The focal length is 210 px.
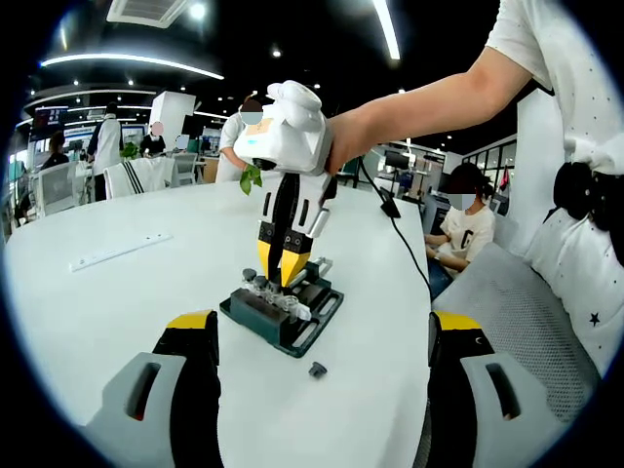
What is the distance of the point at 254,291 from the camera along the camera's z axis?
24.0 centimetres

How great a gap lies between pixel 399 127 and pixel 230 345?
323mm

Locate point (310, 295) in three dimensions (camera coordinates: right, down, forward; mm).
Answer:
(-12, 99, 287)

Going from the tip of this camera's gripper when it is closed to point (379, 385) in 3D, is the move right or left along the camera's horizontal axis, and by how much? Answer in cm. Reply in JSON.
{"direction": "right", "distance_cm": 6.5}

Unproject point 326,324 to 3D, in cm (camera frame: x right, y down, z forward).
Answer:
(1.0, 13.6, 26.7)

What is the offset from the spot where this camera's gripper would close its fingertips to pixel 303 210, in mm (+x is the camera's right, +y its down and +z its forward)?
(-19, -76, 91)

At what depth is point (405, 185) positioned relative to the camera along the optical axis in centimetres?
427.2

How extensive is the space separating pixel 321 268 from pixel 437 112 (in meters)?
0.329

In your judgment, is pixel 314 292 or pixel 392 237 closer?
pixel 314 292

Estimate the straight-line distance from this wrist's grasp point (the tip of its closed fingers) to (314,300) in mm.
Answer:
174

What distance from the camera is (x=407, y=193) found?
424.3cm

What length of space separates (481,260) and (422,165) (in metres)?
5.305

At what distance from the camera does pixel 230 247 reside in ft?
1.443

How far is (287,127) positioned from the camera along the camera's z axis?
0.145 metres

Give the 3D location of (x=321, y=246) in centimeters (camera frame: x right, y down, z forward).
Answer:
(0.7, 4.8, 53.1)

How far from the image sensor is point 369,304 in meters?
0.326

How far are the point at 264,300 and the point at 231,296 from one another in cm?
4.4

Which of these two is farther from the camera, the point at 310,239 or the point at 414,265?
the point at 414,265

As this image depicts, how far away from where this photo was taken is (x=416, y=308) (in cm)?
32.6

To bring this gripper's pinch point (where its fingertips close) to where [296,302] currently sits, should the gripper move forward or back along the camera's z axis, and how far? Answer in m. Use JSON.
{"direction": "forward", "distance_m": 0.119}

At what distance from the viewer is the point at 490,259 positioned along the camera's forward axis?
9.73 inches

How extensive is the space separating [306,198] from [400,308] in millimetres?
260

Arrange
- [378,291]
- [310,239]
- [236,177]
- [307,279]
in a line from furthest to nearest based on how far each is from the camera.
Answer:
[236,177], [378,291], [307,279], [310,239]

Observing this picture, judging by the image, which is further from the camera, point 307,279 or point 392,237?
point 392,237

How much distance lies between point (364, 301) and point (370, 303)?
0.041 feet

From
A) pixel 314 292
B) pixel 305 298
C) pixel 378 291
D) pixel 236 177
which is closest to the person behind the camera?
pixel 305 298

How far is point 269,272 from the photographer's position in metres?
0.233
